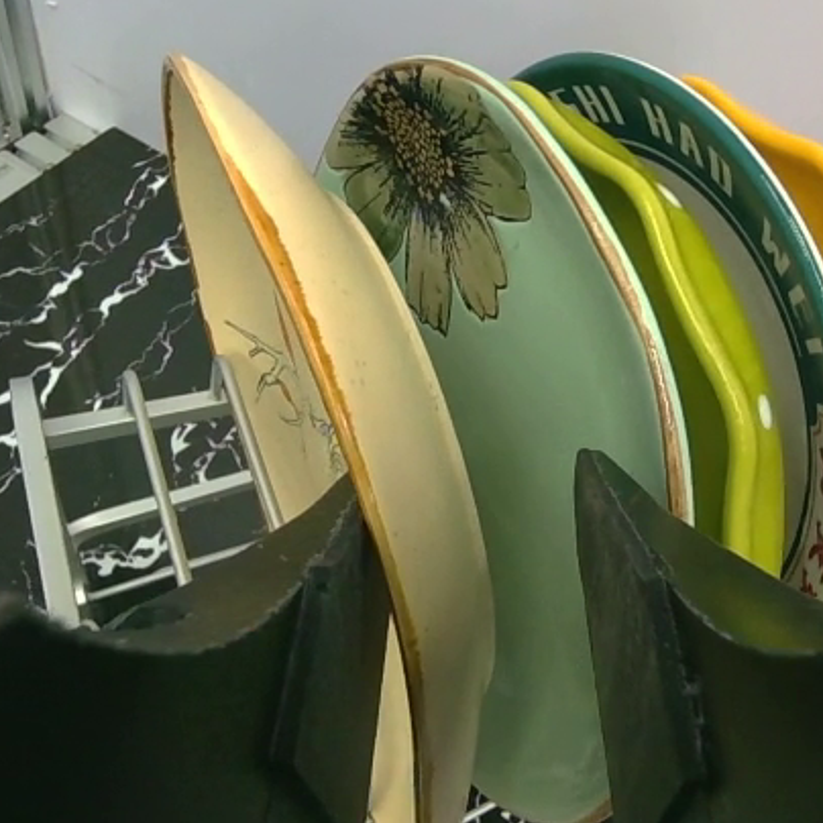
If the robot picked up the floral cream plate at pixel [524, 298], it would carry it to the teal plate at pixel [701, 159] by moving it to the right in the frame.
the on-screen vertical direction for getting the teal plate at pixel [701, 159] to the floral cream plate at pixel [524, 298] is down
